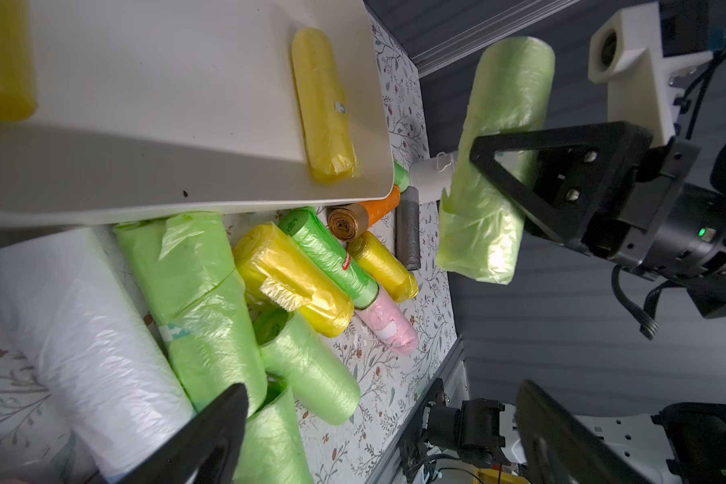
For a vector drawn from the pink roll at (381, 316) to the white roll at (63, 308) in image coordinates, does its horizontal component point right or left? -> left
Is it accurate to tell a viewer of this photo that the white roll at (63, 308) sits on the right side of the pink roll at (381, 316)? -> no
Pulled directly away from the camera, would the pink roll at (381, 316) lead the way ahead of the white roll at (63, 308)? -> yes
